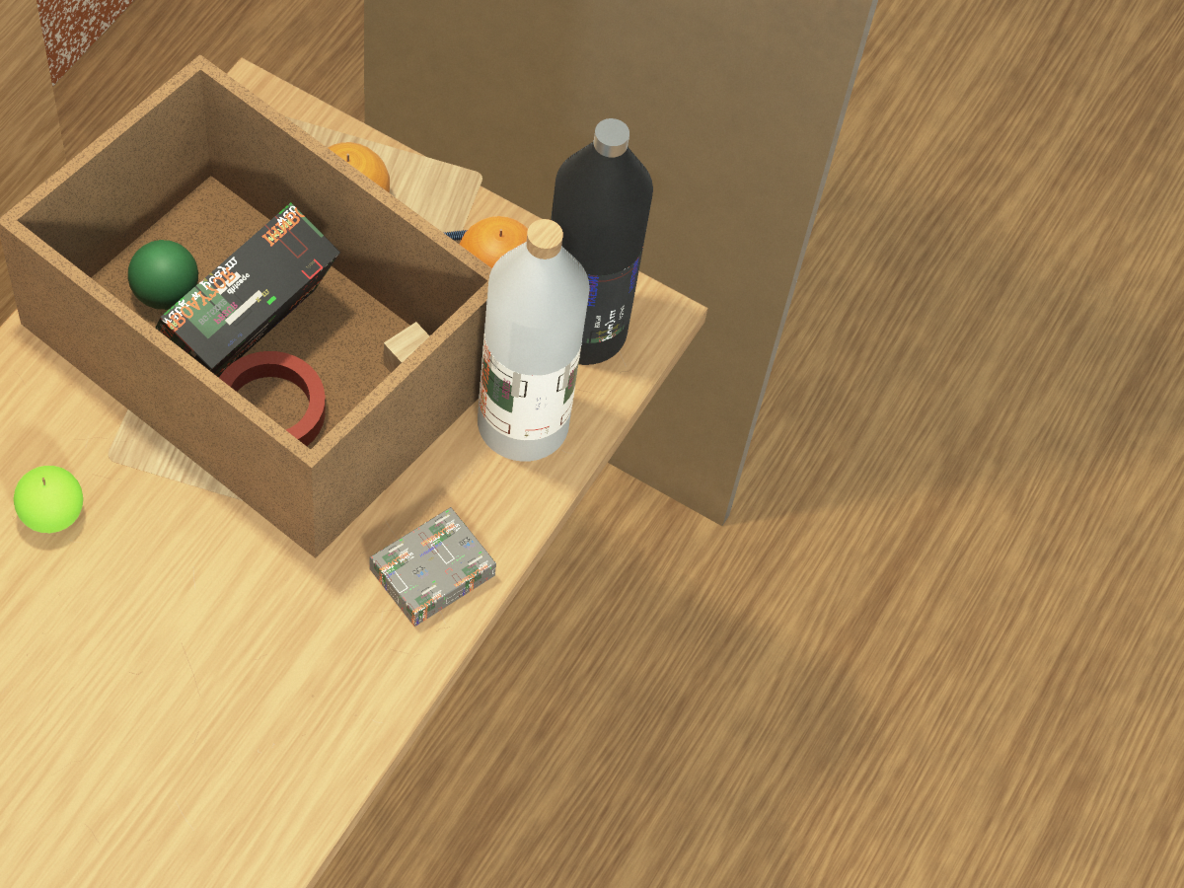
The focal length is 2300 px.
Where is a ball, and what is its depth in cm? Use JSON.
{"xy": [162, 273], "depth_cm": 217.3}
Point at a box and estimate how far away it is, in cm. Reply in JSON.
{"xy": [432, 566], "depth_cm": 208.5}
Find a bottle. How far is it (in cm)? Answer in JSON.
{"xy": [605, 232], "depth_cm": 204.5}
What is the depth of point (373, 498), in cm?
213.9
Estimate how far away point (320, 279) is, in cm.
221.1
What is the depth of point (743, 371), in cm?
280.8
